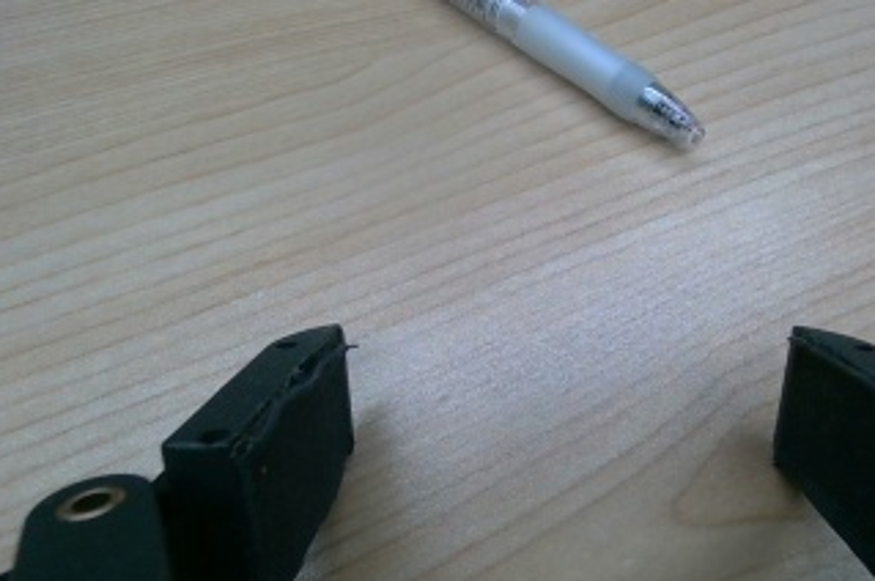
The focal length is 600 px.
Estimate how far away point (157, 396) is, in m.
0.110
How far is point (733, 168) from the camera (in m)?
0.136
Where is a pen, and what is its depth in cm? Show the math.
Position in the image: (549, 39)
Edge pixels: (571, 77), (597, 38)
Apparent size = sqrt((597 - 571)^2 + (77 - 38)^2) = 47 px
True size: about 1.1 cm
Depth = focal length * true size / apparent size = 600 * 1.1 / 47 = 14.0 cm
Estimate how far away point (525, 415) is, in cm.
10.8
